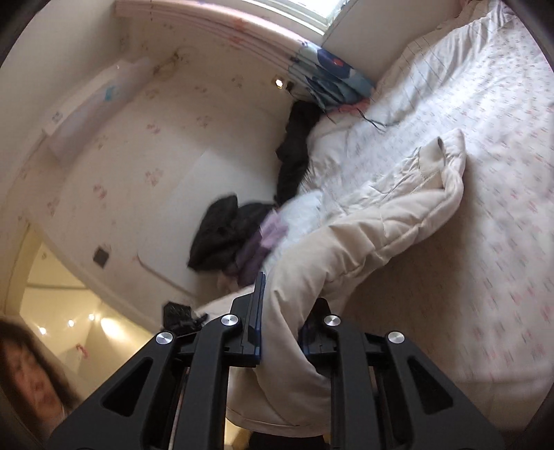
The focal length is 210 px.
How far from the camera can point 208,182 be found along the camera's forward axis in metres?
1.19

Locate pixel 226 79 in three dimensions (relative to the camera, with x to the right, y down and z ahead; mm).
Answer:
(-369, -1118, 1311)

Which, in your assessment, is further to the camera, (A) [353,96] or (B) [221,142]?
(B) [221,142]

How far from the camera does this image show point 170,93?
124.3 centimetres

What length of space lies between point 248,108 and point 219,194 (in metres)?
0.74

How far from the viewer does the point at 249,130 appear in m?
1.37

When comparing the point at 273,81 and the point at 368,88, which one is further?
the point at 273,81

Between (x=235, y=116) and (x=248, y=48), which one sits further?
(x=235, y=116)

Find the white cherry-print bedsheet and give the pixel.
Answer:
(485,138)

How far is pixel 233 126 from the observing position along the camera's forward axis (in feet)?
4.41

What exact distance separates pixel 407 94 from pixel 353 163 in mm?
389

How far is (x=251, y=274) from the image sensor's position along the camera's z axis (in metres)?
0.80

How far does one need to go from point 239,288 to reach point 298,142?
82.6 centimetres

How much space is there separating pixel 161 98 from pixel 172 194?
815 mm

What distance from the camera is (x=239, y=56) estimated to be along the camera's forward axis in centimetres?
110.1

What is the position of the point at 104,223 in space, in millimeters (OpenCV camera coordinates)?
(-953, -21, 913)

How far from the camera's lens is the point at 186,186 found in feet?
3.74

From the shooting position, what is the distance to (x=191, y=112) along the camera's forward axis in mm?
1265
